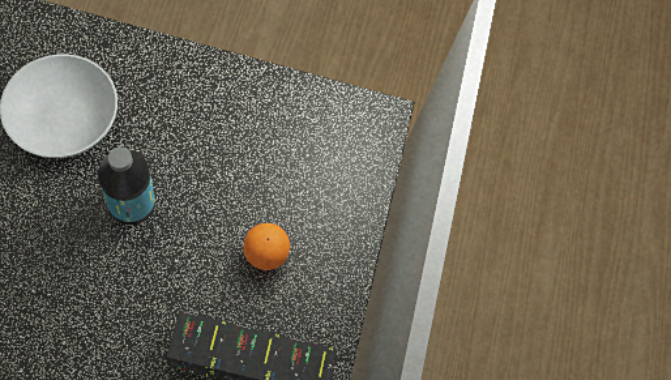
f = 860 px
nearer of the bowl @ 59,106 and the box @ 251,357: The box
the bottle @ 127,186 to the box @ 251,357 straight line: 27.7 cm
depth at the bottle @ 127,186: 112.6 cm
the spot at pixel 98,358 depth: 116.9 cm
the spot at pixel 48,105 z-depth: 129.1 cm
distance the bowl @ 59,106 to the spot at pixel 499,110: 141.8 cm
